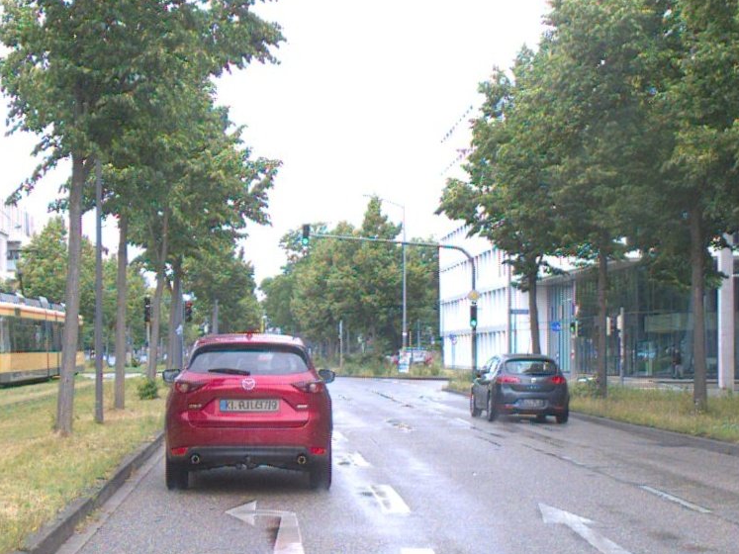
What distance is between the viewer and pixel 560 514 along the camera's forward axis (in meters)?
15.5

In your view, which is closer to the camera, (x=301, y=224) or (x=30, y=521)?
(x=30, y=521)

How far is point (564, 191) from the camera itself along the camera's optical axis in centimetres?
4267

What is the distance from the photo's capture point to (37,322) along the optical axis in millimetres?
63327

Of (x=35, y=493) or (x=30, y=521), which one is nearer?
(x=30, y=521)

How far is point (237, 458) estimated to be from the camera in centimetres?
1635

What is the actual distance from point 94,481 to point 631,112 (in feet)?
67.9

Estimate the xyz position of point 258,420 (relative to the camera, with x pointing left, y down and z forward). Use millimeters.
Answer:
(1154, 1422, 16472)

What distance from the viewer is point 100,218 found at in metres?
29.2

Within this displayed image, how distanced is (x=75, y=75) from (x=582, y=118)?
14.1 meters

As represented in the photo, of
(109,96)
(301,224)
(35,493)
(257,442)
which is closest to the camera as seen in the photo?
(35,493)

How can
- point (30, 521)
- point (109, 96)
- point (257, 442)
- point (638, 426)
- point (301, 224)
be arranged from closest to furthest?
1. point (30, 521)
2. point (257, 442)
3. point (109, 96)
4. point (638, 426)
5. point (301, 224)

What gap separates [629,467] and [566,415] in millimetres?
13435

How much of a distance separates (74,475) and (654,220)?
21.2 meters

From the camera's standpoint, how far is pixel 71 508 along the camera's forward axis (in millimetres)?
13658

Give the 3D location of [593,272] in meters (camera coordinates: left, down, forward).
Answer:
(-6.26, -0.12, 45.31)

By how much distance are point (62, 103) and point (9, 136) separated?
45.2 inches

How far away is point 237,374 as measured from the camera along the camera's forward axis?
54.3 ft

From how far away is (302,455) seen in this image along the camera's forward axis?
16652 millimetres

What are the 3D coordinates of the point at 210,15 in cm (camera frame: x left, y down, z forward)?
(255, -396, 2556)

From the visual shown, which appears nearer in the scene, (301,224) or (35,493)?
(35,493)

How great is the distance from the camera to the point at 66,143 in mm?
23209

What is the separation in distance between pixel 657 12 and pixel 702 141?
3484 mm
